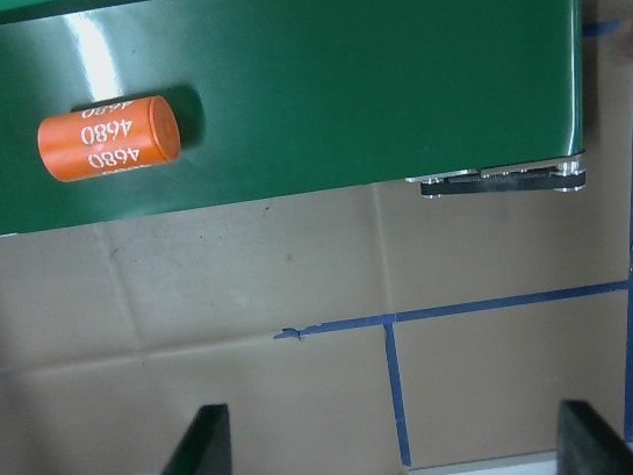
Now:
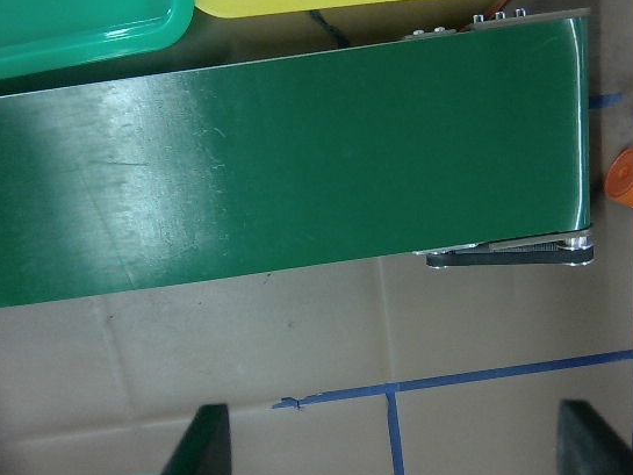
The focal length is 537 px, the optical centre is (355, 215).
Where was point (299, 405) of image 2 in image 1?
[299, 336]
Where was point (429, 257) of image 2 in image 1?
[423, 185]
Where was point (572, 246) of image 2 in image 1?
[564, 172]
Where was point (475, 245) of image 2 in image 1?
[468, 172]
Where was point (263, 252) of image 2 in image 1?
[260, 179]
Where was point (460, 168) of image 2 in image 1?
[453, 93]
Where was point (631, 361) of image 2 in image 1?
[625, 292]
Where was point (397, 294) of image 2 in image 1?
[394, 226]
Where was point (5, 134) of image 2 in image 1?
[4, 61]
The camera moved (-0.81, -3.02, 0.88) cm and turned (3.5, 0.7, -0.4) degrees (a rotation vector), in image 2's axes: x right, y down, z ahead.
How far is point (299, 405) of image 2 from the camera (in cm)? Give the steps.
Match in image 1: (299, 336)
Lens distortion: small
With the camera's turn undone = (299, 336) rotated by (-3.5, -0.7, 0.4) degrees = (290, 371)
Disparity in y = 371 - 405 = -34 px
Pixels from centre = 371 - 215 = 156 px
Depth = (focal length · move down - pixels from centre · move ahead) / disparity = (537 · (-3.02) - 156 · 0.88) / (-34) = (-1621.74 - 137.28) / (-34) = -1759.02 / (-34) = 51.7 cm
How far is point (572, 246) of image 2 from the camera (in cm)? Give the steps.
Match in image 1: (564, 172)
Lens distortion: small
With the camera's turn undone = (564, 172) rotated by (-3.5, -0.7, 0.4) degrees = (556, 206)
Disparity in y = 206 - 246 = -40 px
Pixels from centre = 206 - 215 = -9 px
Depth = (focal length · move down - pixels from centre · move ahead) / disparity = (537 · (-3.02) - (-9) · 0.88) / (-40) = (-1621.74 - (-7.92)) / (-40) = -1613.82 / (-40) = 40.3 cm
